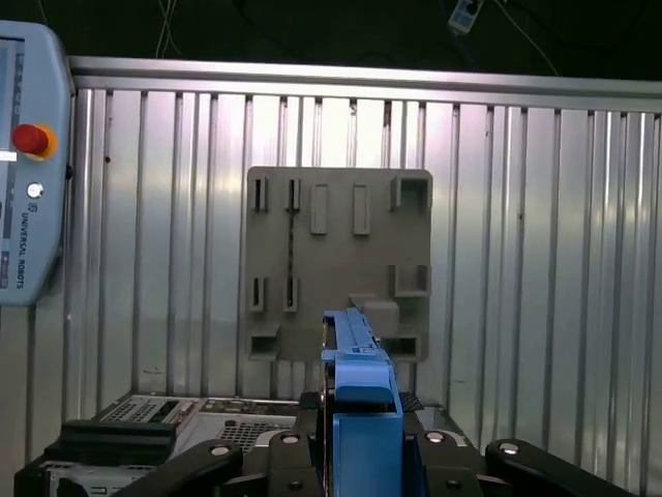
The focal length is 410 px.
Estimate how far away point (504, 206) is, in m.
0.480
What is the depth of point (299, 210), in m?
0.456
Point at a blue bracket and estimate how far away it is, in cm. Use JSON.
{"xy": [368, 435], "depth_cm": 12.2}
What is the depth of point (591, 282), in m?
0.479
